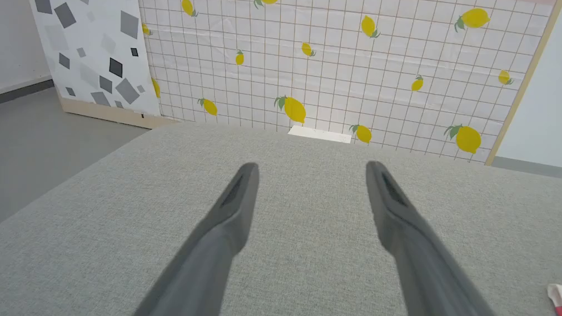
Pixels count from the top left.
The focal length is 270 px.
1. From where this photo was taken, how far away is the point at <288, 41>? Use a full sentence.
By my estimate, the point at <288, 41> is 810 mm from the camera.
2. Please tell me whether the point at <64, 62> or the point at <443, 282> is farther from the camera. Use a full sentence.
Comparing how far the point at <64, 62> and the point at <443, 282> are from the camera, the farther is the point at <64, 62>.
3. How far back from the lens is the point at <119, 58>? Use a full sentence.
Seen from the camera, the point at <119, 58> lies at a depth of 1000 mm.
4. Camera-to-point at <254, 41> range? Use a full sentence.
The estimated depth of the point at <254, 41> from the camera is 840 mm.
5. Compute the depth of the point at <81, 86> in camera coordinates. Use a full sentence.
The point at <81, 86> is at a depth of 1113 mm.
